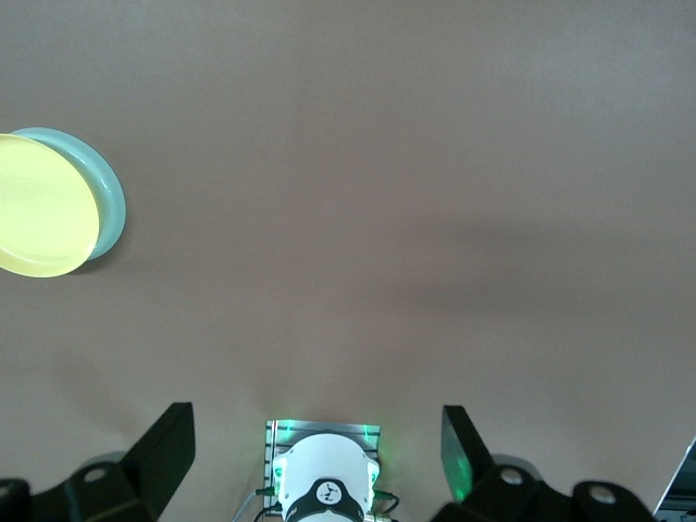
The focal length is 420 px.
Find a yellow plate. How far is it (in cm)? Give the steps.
Position in the image: (40, 207)
Opposite edges: (49, 148), (49, 276)
Apparent size = 276 - 148 = 128 px
Real size ≈ 17.1 cm
Depth = focal length * real size / apparent size = 420 * 17.1 / 128 = 56.1 cm
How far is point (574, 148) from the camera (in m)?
0.56
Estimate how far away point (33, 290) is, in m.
0.61
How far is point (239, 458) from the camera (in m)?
0.73
